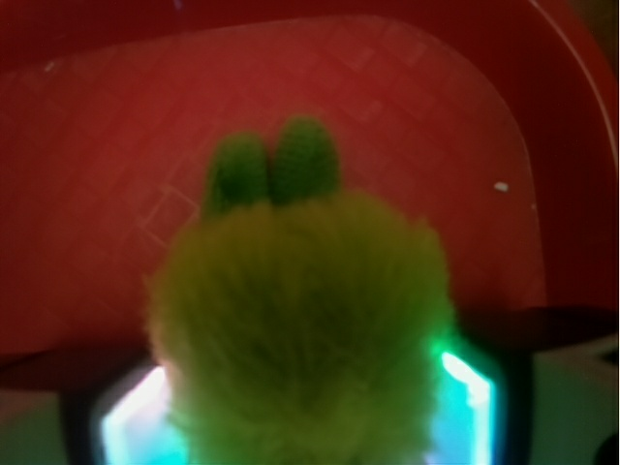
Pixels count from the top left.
Q1. camera to the surface at (96, 151) distance pls
Measure in cm. Digits only.
A1. 7.5

Q2. camera to the surface at (246, 36) distance pls
Measure in cm. Digits only.
A2. 7.7

Q3. camera to the surface at (511, 130) distance pls
Measure in cm. Digits only.
A3. 7.6

Q4. camera to the surface at (377, 57) distance pls
Measure in cm. Digits only.
A4. 7.6

Q5. camera to the surface at (351, 61) distance pls
Measure in cm. Digits only.
A5. 7.6

